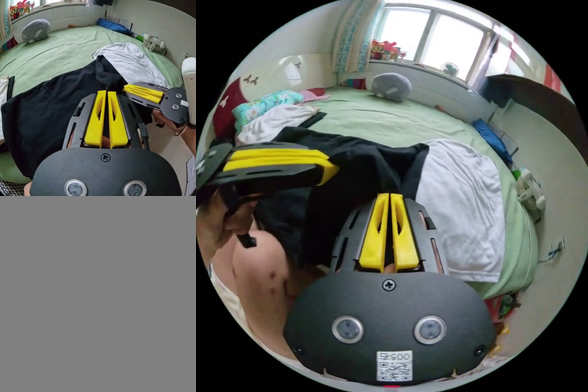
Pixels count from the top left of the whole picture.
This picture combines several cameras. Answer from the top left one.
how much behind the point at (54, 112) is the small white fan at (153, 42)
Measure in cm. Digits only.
36.6
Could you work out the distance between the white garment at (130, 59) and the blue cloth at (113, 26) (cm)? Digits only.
137.0
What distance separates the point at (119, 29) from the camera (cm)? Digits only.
108.2
